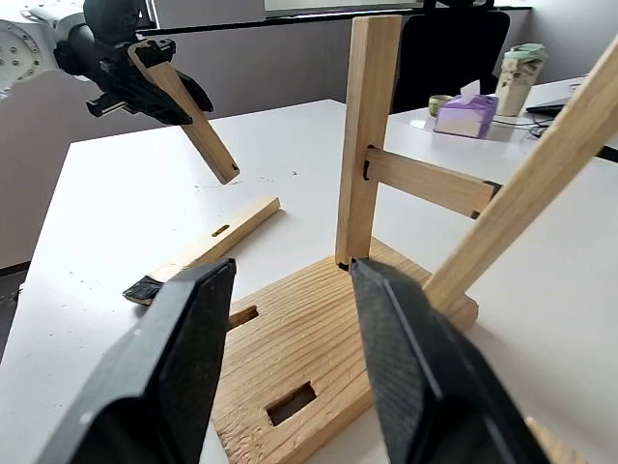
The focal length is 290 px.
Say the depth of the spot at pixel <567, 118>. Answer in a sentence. Relative to the camera, the spot at pixel <567, 118> sits at a depth of 133mm.
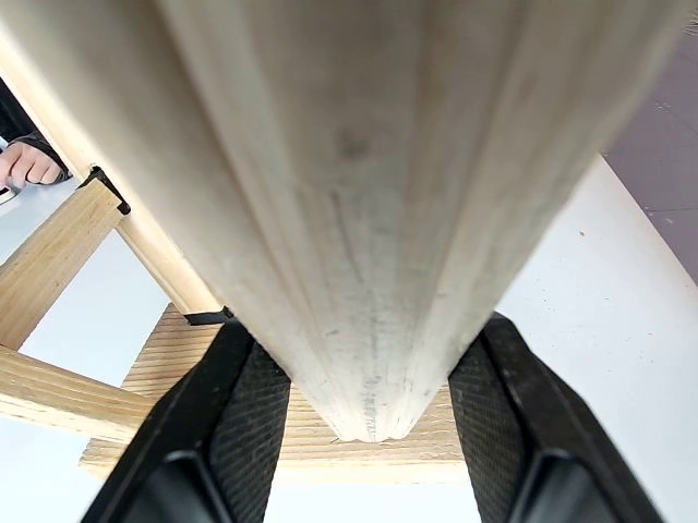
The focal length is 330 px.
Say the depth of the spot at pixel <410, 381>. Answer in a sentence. Relative to the camera, the spot at pixel <410, 381> sits at a depth of 76mm.
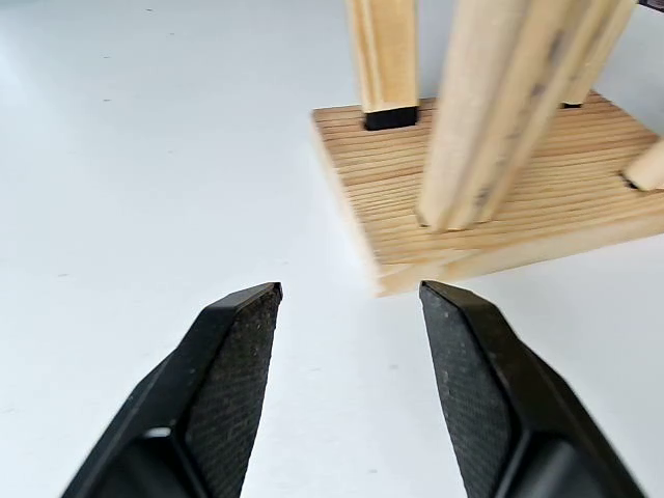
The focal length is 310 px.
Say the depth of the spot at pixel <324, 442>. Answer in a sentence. Relative to the camera, the spot at pixel <324, 442> sits at a depth of 125mm.
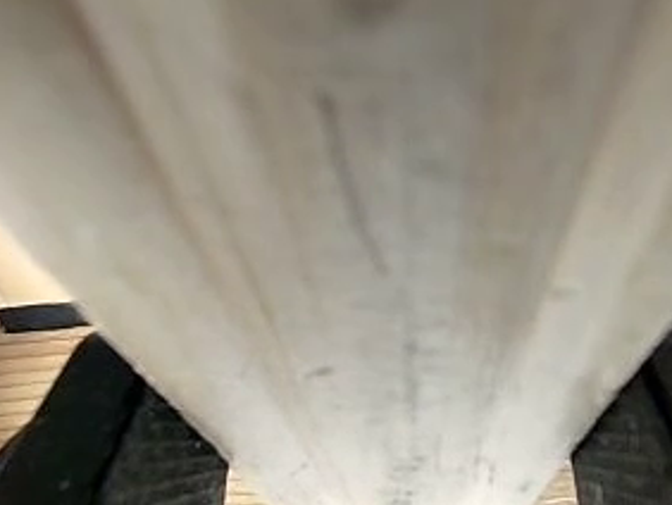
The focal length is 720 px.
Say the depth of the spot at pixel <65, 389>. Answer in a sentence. Relative to the camera, the spot at pixel <65, 389> sits at a depth of 68mm.
